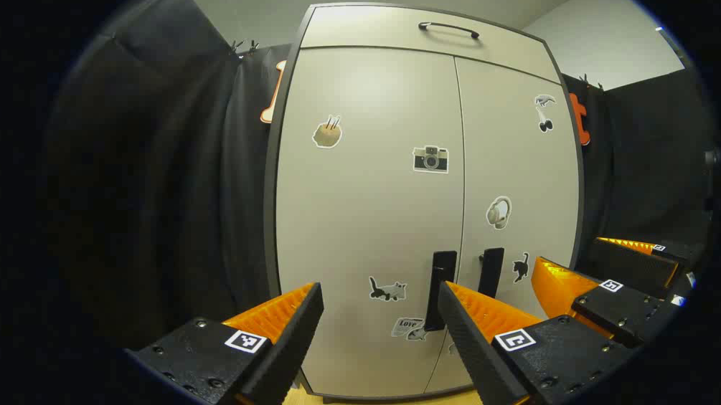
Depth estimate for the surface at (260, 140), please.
about 72.4 cm
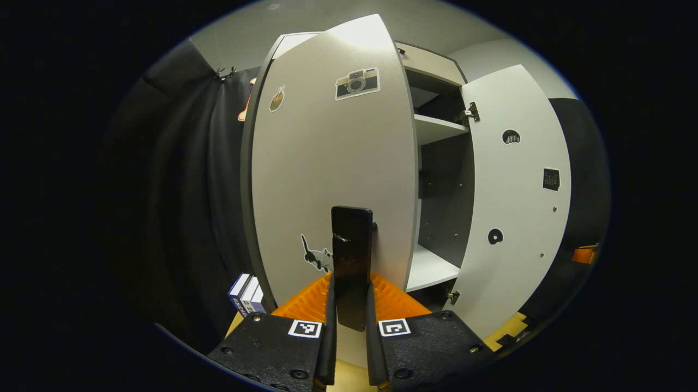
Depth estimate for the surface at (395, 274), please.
about 12.7 cm
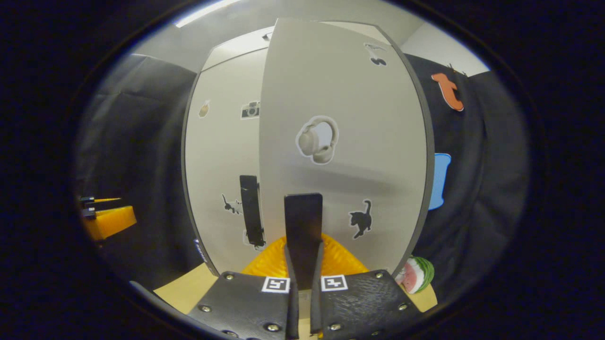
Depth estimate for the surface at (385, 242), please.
about 16.2 cm
